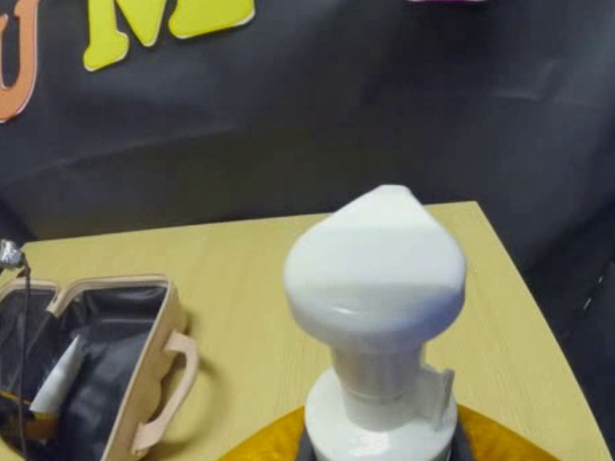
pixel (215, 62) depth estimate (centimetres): 67.5
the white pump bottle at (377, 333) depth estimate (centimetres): 7.5
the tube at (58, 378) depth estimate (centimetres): 45.6
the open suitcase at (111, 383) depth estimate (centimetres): 46.6
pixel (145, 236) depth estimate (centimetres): 82.1
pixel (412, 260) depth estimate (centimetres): 8.2
